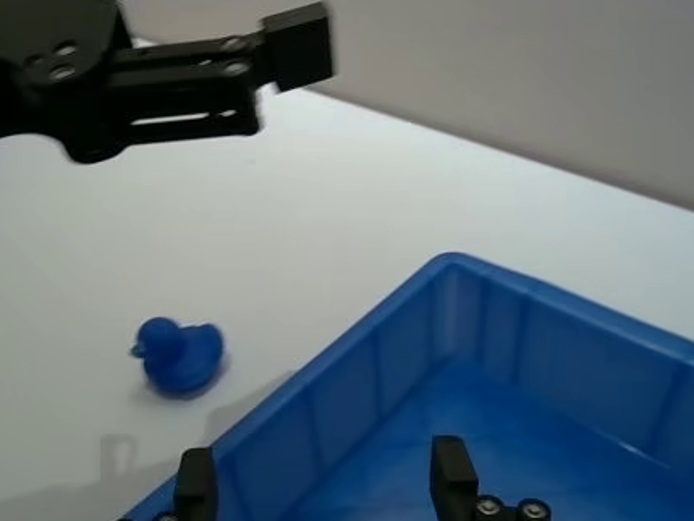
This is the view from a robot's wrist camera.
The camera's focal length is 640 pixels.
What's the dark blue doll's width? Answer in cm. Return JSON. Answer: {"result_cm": 5}
